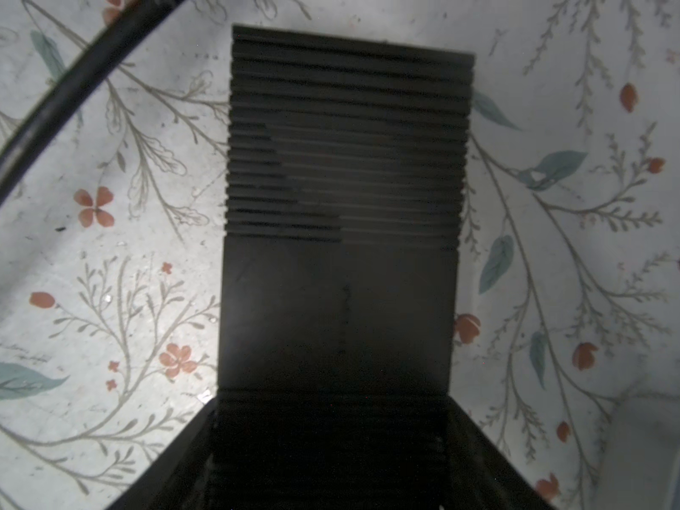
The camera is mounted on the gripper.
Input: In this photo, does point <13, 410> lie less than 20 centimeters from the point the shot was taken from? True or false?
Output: true
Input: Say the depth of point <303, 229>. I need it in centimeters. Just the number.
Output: 7.9
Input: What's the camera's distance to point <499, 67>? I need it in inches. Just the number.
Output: 4.2
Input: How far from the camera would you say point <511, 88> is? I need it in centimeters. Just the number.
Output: 10.9
